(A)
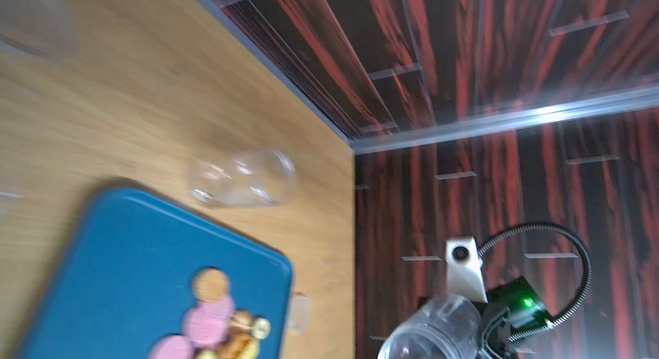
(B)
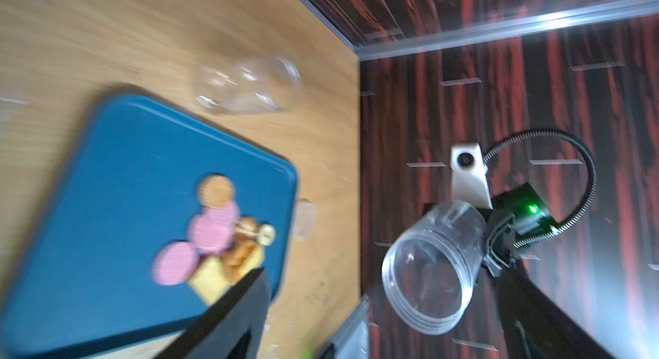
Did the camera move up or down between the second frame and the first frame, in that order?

Up

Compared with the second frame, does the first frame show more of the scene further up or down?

Up

